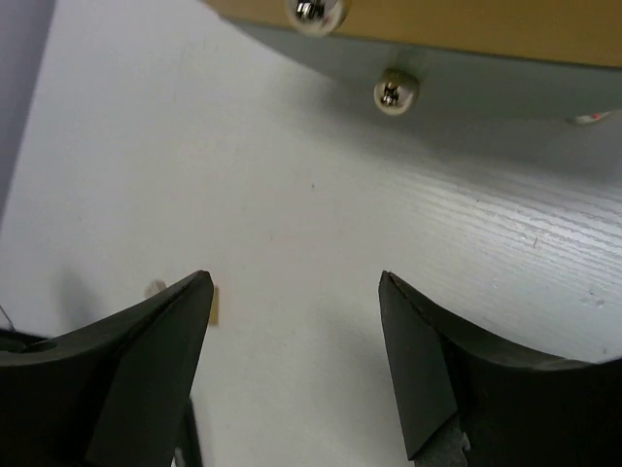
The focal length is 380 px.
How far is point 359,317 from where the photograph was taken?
0.841 ft

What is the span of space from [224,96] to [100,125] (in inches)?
8.84

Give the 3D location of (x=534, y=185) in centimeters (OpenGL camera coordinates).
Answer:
(12.2, 3.0, -20.7)

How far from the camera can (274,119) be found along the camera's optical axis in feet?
1.04

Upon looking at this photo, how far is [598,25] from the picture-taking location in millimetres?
100

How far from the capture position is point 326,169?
0.927 ft

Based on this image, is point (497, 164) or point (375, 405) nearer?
point (497, 164)

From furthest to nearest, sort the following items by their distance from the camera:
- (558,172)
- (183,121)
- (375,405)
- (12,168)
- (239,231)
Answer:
(12,168), (183,121), (239,231), (375,405), (558,172)

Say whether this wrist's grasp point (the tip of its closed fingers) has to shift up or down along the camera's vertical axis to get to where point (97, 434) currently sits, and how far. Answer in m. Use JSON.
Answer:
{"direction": "down", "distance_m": 0.020}

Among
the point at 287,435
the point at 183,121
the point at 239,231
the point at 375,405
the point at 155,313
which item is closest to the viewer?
the point at 155,313

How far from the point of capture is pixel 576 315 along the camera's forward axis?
191mm

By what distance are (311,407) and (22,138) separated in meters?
0.65

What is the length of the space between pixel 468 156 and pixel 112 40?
480 millimetres

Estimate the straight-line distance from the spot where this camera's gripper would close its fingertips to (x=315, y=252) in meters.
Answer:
0.13

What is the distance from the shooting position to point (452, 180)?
0.23 meters

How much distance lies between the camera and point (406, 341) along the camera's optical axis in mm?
109

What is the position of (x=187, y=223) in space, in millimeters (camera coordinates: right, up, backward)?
(-119, 15, -364)

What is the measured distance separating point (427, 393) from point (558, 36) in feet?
0.35

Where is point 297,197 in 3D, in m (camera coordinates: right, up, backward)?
(-0.010, 0.033, -0.295)

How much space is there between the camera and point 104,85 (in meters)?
0.48

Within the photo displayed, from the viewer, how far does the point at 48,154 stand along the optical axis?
1.819 ft

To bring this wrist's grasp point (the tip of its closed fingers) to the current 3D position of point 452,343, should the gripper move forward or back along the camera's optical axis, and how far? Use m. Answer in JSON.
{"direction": "back", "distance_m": 0.069}

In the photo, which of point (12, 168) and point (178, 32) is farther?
point (12, 168)

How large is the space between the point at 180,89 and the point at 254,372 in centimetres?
29.0

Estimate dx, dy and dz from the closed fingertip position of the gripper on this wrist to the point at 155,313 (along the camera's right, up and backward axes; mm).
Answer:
(-34, -3, 51)

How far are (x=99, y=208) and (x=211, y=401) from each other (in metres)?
0.28
